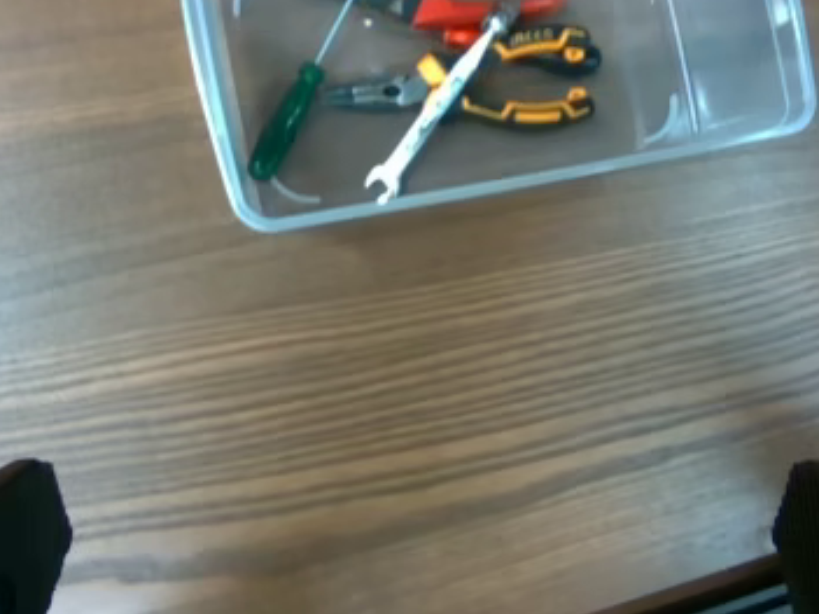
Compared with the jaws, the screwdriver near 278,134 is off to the left.
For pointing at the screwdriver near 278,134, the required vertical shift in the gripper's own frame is down.
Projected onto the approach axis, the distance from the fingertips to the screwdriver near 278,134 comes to 341 mm.
